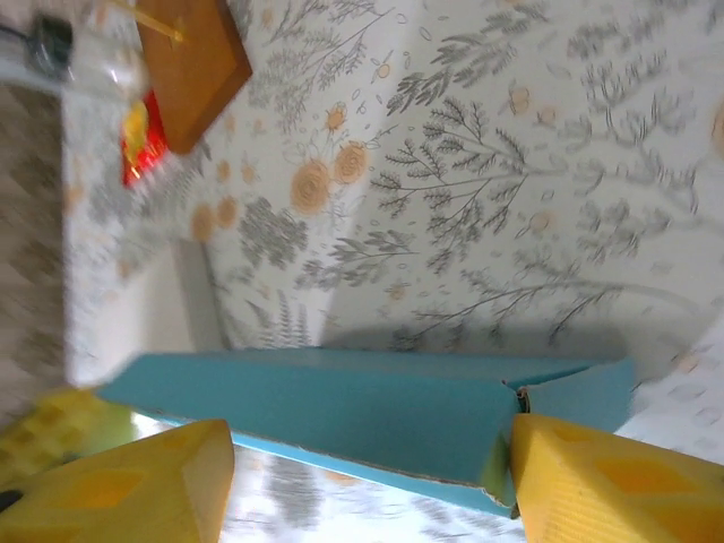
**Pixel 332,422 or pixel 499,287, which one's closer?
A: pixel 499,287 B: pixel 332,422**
B: pixel 332,422

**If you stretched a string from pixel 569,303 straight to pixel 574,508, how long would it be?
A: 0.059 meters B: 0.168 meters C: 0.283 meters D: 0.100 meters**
B: 0.168 meters

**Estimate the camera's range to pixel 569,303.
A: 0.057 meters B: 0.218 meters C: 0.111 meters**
B: 0.218 meters

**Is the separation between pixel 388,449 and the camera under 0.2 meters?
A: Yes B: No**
A: Yes

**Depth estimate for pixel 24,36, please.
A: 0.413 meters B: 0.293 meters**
A: 0.413 meters

